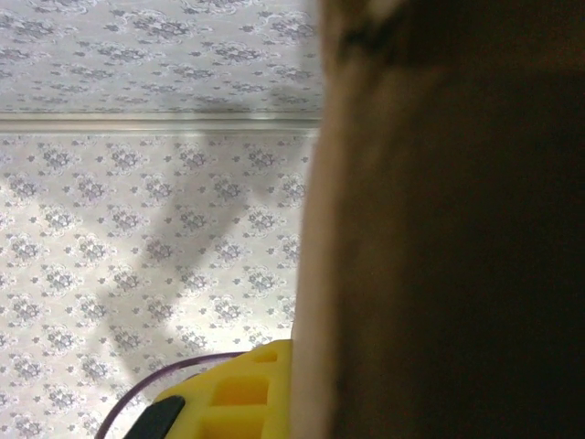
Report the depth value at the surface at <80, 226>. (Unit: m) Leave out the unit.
0.677

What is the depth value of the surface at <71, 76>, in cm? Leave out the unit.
46.1

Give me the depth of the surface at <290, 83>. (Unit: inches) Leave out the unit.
19.5

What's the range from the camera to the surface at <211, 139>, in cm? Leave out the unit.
67.2

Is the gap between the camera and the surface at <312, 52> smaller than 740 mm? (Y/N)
Y

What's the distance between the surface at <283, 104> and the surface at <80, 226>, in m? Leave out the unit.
0.448

